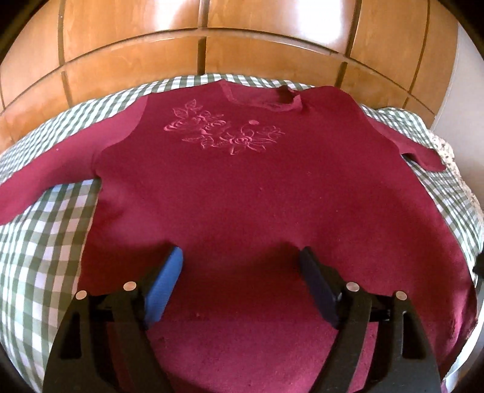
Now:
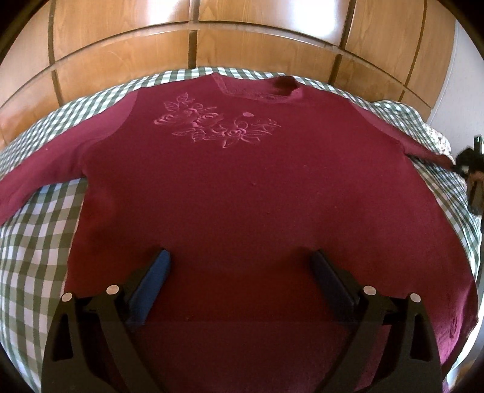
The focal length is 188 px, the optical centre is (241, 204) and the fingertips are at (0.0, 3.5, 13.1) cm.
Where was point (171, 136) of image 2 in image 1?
[181, 142]
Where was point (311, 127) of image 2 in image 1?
[315, 137]
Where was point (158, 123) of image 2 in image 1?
[168, 129]
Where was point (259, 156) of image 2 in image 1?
[265, 163]
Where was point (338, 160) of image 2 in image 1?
[340, 169]
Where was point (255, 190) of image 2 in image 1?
[261, 195]
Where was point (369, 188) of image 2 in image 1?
[370, 194]
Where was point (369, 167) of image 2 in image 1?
[369, 176]
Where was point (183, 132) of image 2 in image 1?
[193, 138]
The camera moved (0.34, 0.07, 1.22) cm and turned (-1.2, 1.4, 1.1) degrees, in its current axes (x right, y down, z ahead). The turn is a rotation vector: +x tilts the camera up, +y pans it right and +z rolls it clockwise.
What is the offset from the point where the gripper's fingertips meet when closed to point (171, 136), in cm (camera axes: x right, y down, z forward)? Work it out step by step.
In image 1: (181, 142)
Lens distortion: too large to triangulate
Depth by eye ~ 16.3 cm
Right of the camera ~ -6.7 cm
Down from the camera ~ -6.6 cm
From the fingertips = (right, down, depth) - fingertips = (-6.7, -6.6, 16.3) - (0.0, 3.5, 13.1) = (-6.7, -10.1, 3.2) cm
Would closing now pinch that exact spot? no
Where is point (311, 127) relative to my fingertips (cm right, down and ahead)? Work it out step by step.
In image 1: (315, 137)
Lens distortion: too large to triangulate
Depth by eye ~ 18.9 cm
Right of the camera ~ 7.9 cm
Down from the camera ~ -8.7 cm
From the fingertips = (right, down, depth) - fingertips = (7.9, -8.7, 18.9) - (0.0, 3.5, 13.1) = (7.9, -12.2, 5.8) cm
Would closing now pinch that exact spot? no
